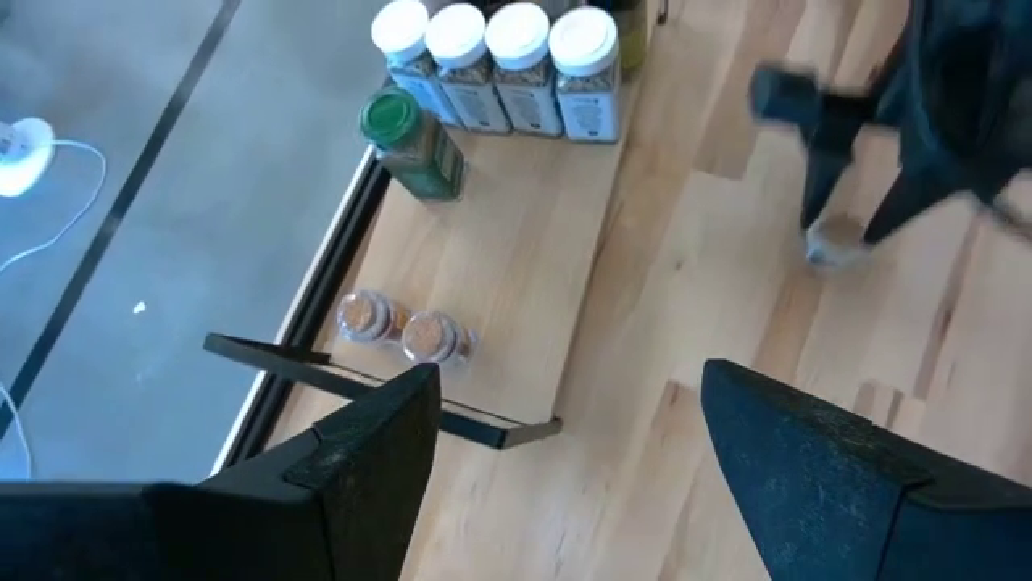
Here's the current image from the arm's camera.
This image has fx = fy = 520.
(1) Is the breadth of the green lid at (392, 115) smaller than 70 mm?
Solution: yes
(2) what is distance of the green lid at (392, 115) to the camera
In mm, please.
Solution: 356
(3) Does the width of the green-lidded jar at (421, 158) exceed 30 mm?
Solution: yes
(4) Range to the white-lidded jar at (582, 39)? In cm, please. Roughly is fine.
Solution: 31
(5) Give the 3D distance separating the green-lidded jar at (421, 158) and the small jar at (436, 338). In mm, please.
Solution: 130
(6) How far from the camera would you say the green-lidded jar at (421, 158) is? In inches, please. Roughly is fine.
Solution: 15
